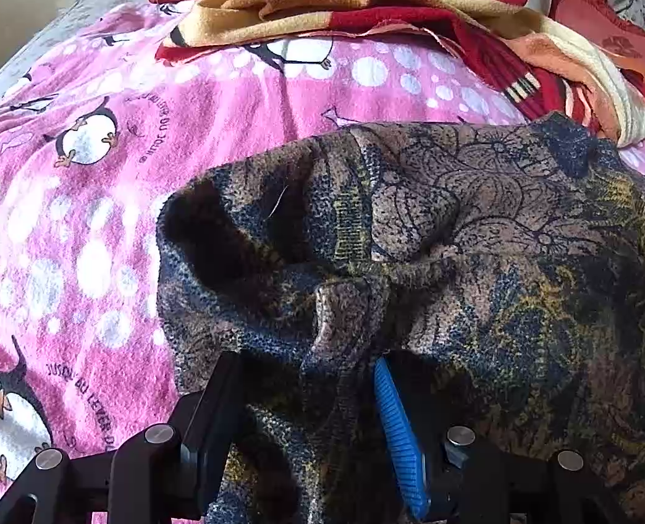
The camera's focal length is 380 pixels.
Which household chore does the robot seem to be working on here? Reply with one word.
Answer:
Folding
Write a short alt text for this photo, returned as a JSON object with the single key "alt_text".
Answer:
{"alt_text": "Black gripper jaws over a dark patterned fabric item lying on a pink penguin-print blanket, with a red and yellow cloth behind."}
How far does the camera sit from the pink penguin blanket at x=34, y=241? Report lengths in cm. Spell it out.
Answer:
Twelve centimetres
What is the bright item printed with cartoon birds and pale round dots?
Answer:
A pink penguin-print blanket
